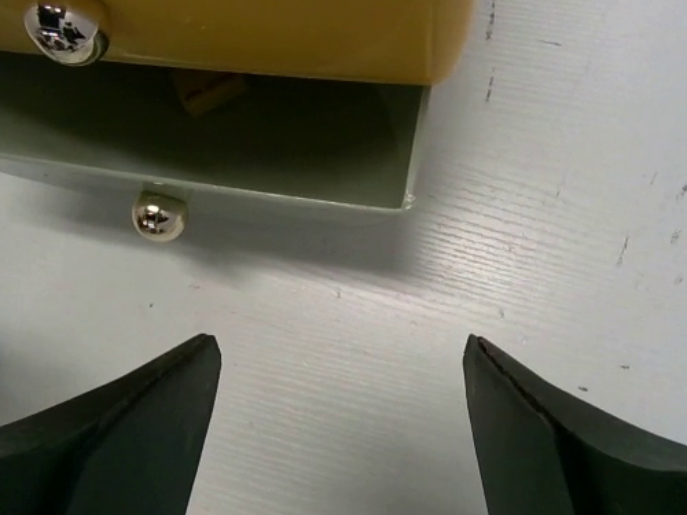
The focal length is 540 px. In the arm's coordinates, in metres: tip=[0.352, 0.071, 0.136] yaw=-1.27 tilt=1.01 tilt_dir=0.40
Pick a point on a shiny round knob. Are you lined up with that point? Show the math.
Shiny round knob: pixel (65, 19)
Spot straight below the gripper: (386, 350)
Offset right in the image ≈ -0.076 m
Offset up in the image ≈ 0.092 m
Image right, in the arm's axes = (cos(yaw), sin(yaw)) = (cos(-1.27), sin(-1.27)) = (0.296, -0.955)
Image up, in the arm's axes = (-sin(yaw), cos(yaw)) = (0.955, 0.296)
Move = offset right * image right + offset up * image up = -0.076 * (0.296, -0.955) + 0.092 * (0.955, 0.296) = (0.065, 0.100) m
Goal = tip + move = (0.352, 0.071) + (0.065, 0.100) = (0.417, 0.171) m
Distance to move = sqrt(0.065^2 + 0.100^2) = 0.119 m
Lined up (within 0.02 m)? 0.119 >= 0.02, so no
